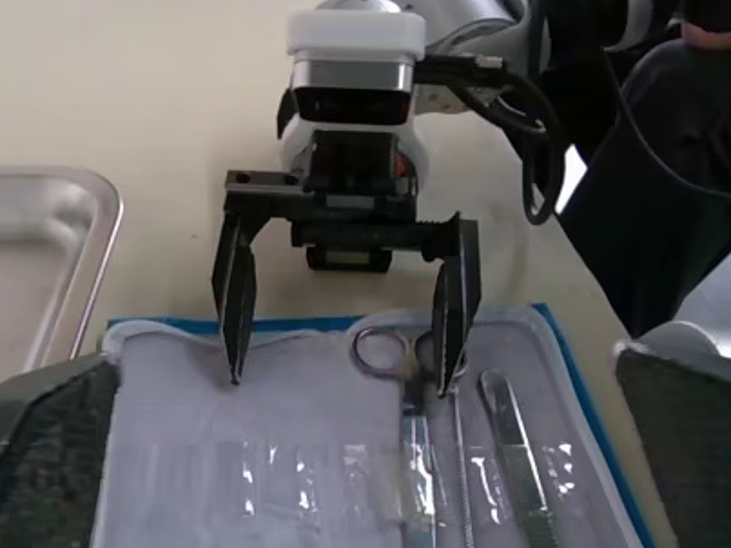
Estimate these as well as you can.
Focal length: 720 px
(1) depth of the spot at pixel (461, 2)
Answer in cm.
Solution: about 33.6 cm
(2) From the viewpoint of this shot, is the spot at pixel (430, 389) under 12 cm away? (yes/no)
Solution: no
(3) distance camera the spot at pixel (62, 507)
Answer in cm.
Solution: about 7.3 cm
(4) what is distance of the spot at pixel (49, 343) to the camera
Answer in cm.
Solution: about 28.6 cm
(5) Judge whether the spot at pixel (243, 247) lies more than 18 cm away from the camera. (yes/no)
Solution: yes
